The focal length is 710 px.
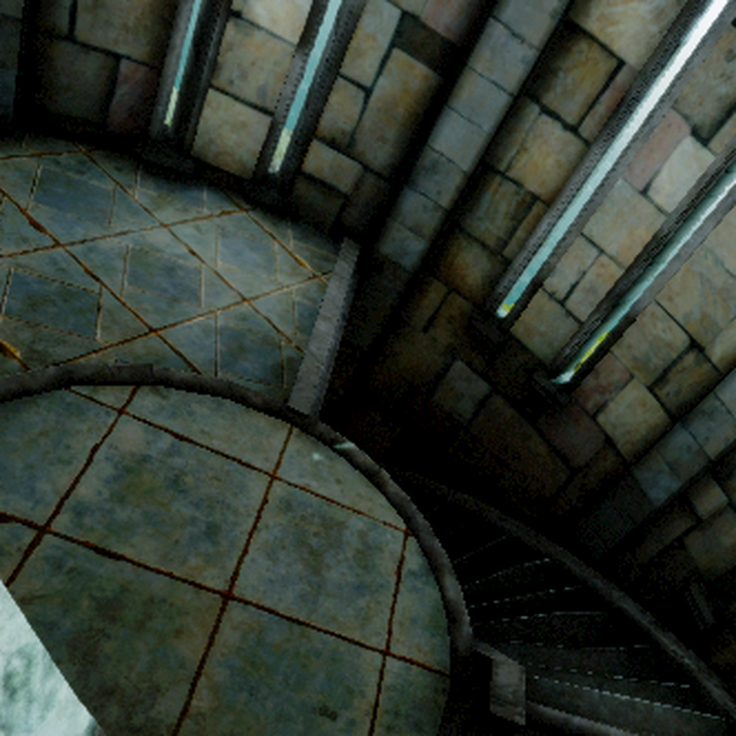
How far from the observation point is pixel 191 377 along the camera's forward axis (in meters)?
5.24

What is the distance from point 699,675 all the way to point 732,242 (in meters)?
3.61

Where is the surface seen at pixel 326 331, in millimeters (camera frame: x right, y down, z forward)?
(-311, -261, 6233)

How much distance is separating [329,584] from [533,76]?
14.7ft

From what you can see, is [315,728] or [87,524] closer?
[315,728]

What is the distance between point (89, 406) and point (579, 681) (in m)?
3.88

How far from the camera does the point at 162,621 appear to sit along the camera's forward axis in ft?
12.5

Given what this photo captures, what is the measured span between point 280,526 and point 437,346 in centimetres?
369

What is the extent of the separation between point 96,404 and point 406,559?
2.22 m

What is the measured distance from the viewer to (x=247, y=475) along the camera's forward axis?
15.8ft

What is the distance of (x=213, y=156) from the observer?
708 centimetres

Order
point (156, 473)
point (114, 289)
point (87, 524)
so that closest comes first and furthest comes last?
point (87, 524), point (156, 473), point (114, 289)

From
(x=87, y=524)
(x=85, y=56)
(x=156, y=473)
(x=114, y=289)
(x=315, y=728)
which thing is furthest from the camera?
(x=85, y=56)

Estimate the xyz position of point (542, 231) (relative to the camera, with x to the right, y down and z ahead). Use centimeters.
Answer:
(165, -123, 677)

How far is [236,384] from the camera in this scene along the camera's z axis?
5.37 metres

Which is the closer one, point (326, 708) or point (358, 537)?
point (326, 708)

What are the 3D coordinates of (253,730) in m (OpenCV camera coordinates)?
(-0.60, 1.90, 3.55)

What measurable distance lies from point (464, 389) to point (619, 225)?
2397 millimetres

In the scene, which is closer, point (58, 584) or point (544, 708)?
point (58, 584)

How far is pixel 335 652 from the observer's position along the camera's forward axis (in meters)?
4.07

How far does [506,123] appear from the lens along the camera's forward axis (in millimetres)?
6488

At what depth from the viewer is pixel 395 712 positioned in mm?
3916

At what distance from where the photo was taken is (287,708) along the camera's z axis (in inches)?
146
